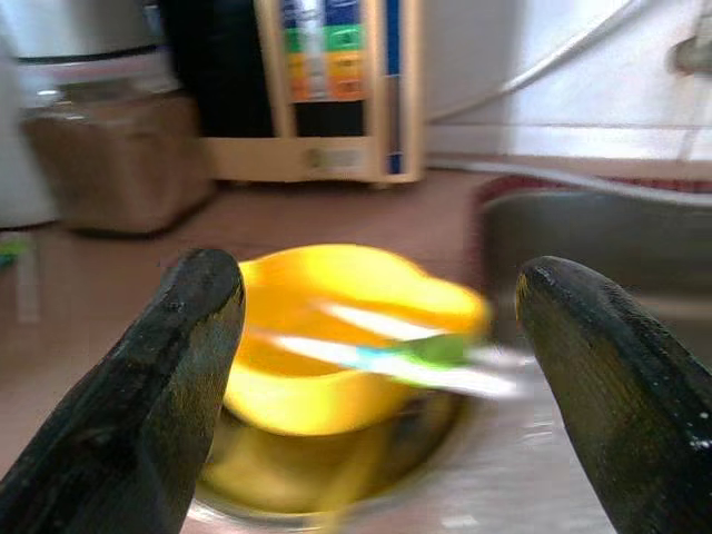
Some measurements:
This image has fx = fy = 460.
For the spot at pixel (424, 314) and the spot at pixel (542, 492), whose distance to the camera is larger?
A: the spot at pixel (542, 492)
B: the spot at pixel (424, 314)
B
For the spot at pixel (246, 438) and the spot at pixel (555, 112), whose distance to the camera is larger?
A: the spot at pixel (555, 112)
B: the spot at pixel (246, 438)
A
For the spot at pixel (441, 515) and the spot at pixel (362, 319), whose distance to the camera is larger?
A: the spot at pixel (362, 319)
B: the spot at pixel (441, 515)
A
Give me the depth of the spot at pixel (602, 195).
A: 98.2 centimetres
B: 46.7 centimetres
B
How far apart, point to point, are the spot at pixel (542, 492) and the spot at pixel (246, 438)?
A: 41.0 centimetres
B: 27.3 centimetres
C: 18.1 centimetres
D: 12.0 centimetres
D
